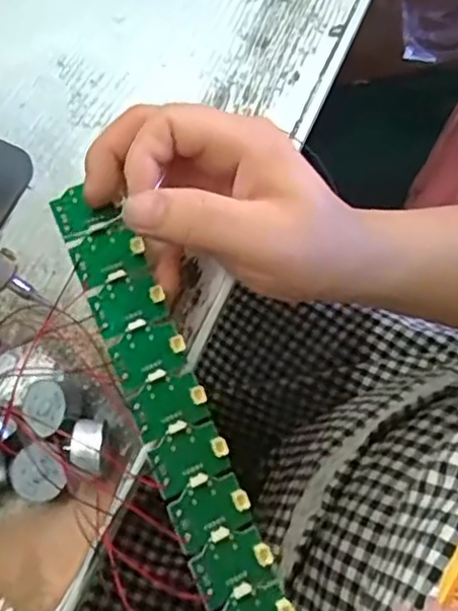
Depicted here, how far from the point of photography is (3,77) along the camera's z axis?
348 millimetres

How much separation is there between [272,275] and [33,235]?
0.445 ft

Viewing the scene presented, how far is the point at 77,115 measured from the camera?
13.50 inches

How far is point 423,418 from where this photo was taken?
15.34 inches

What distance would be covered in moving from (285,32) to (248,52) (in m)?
0.024

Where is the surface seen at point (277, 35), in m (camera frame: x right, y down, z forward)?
(0.028, -0.154, 0.360)

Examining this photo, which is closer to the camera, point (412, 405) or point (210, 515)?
point (210, 515)

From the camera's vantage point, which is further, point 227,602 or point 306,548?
point 306,548

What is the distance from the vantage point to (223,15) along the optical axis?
367 mm

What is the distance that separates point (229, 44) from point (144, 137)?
141mm

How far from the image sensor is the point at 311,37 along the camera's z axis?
361 millimetres

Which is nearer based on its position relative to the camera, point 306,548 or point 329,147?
point 306,548

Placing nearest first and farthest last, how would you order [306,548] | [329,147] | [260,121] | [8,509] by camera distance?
[260,121] < [8,509] < [306,548] < [329,147]

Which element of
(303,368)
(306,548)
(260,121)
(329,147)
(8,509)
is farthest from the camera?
(329,147)

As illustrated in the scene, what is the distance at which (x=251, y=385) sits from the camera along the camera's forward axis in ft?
1.869

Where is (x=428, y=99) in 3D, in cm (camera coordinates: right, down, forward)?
(38.3, -39.7, 125.3)

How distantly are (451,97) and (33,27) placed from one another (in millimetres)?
1066

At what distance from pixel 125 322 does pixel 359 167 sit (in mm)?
1228

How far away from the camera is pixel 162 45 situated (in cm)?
35.7

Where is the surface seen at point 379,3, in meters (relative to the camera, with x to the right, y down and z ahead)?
(0.224, -0.445, 0.933)

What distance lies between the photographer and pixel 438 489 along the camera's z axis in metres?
0.281

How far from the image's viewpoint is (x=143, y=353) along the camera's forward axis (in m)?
0.276

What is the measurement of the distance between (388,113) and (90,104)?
107.0 centimetres
